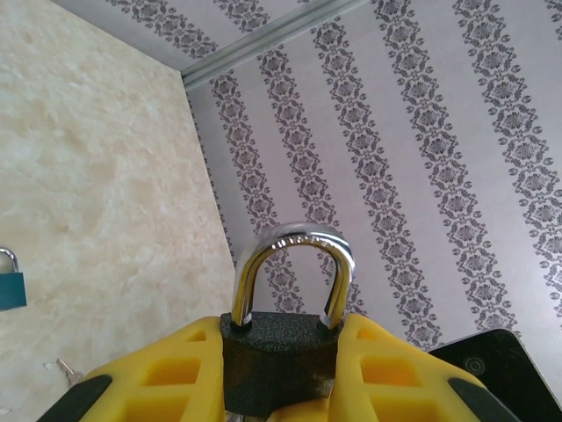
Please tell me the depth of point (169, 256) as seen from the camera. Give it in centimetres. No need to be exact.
58

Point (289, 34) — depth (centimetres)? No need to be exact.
77

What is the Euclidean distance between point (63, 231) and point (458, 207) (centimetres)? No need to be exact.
67

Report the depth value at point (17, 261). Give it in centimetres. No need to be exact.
35

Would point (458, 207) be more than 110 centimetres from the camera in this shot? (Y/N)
N

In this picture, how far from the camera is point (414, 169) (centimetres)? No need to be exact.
69

